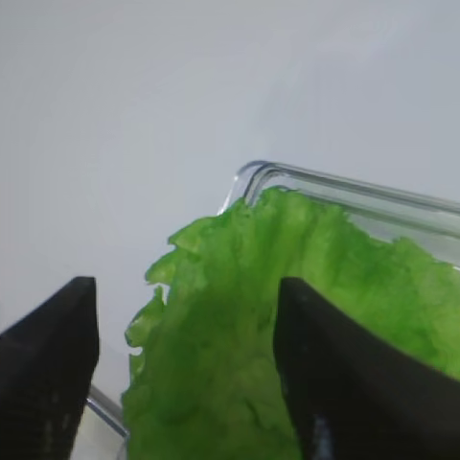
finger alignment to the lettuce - Right: 0.6 centimeters; down: 4.4 centimeters.
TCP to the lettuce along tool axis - 1.7 centimeters.
